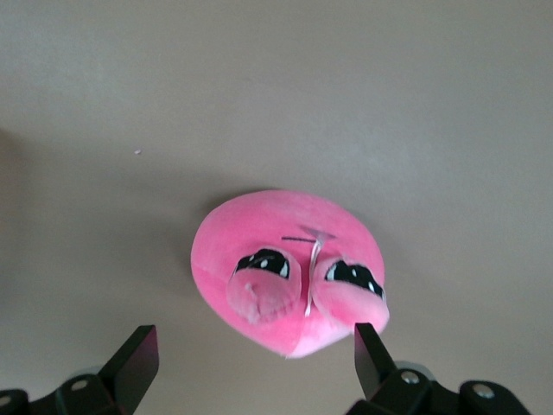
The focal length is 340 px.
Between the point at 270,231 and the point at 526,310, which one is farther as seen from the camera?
the point at 526,310

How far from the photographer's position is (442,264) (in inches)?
15.27

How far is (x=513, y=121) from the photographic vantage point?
36.4cm

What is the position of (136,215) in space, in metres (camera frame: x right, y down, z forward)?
(-0.167, 0.008, 0.393)

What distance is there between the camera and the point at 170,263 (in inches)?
15.73

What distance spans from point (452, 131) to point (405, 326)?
23.2 cm

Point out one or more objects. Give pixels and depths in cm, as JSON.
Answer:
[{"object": "toy", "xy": [285, 251], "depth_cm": 24.9}]

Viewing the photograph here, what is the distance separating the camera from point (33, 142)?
1.266 feet

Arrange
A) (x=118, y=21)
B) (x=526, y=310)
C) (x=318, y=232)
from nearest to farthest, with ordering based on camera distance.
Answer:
(x=318, y=232) < (x=118, y=21) < (x=526, y=310)

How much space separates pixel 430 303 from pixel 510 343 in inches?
4.32

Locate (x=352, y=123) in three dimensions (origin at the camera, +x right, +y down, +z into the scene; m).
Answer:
(0.081, -0.095, 0.370)

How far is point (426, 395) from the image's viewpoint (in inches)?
3.80

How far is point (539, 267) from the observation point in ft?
1.261

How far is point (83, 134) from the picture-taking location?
0.383 metres

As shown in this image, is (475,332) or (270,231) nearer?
(270,231)

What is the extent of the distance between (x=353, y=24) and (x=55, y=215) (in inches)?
15.98

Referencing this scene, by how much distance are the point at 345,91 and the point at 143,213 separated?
0.269 m

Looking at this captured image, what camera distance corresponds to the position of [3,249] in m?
0.404
